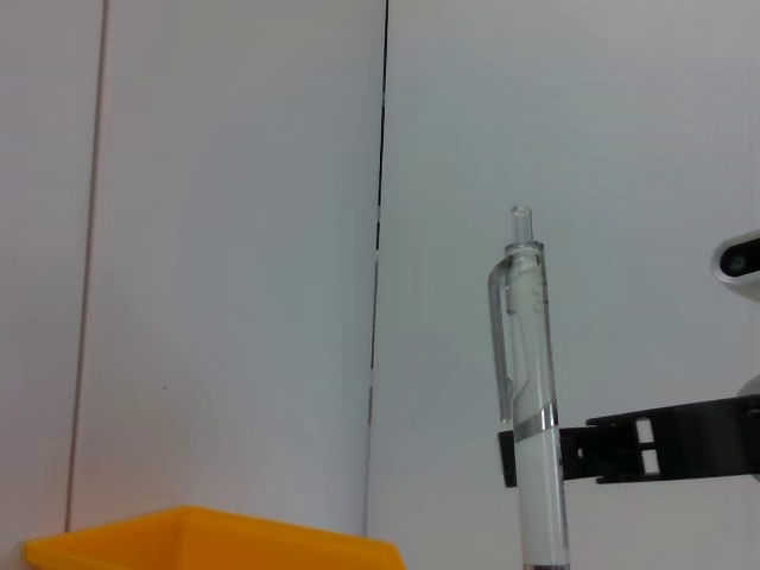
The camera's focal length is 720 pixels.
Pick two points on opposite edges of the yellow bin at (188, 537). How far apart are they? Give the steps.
Real size ≈ 19.8 cm
Opposite edges: (43, 538), (361, 538)
Size in the image = 361 − 43 = 318 px
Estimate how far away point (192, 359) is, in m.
0.565
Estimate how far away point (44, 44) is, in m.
0.444
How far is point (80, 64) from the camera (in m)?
0.467
